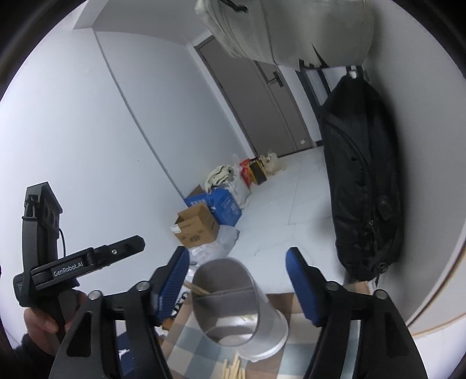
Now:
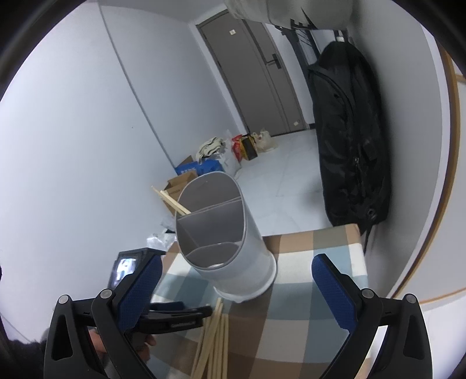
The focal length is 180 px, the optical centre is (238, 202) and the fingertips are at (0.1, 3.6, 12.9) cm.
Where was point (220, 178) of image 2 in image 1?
[231, 265]
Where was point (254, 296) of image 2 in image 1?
[268, 355]
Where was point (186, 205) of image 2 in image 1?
[202, 285]
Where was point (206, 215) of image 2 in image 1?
[221, 299]
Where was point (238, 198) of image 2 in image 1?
[250, 287]
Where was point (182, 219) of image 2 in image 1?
[198, 299]
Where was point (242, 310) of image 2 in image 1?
[257, 367]
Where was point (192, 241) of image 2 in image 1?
[208, 317]
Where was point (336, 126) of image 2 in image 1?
[353, 193]
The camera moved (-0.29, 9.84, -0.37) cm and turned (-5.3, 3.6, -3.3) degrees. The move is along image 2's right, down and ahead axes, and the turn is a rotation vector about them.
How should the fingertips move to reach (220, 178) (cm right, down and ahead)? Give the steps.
Same point in image 1: (231, 265)
Lens distortion: small
Without the rotation = (231, 265) rotated by (5.3, -3.6, 3.3) degrees = (217, 246)
Parallax in y = 246 − 178 = 68 px
Pixels from centre = 246 − 202 = 44 px
Depth = (focal length × move down − pixels from centre × move ahead) / parallax = (180 × 9.84 − 44 × (-0.37)) / 68 = (1771.2 − (-16.28)) / 68 = 1787.48 / 68 = 26.3 cm
Right of the camera = (x − centre x) × depth / focal length = (220 − 238) × 26.3 / 180 = -2.6 cm
Down from the camera = (y − centre y) × depth / focal length = (178 − 202) × 26.3 / 180 = -3.5 cm
Offset = (right, down, depth) − fingertips = (-2.6, -3.5, 26.3) − (0.1, 3.6, 12.9) = (-2.7, -7.1, 13.4) cm
Would closing now pinch that exact spot? no
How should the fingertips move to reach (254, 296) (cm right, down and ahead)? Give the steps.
Same point in image 1: (268, 355)
Lens distortion: too large to triangulate
Estimated depth ≈ 24.7 cm
Right of the camera ≈ 2.4 cm
Down from the camera ≈ 14.2 cm
Offset = (right, down, depth) − fingertips = (2.4, 14.2, 24.7) − (0.1, 3.6, 12.9) = (2.3, 10.6, 11.8) cm
Would closing now pinch that exact spot? no
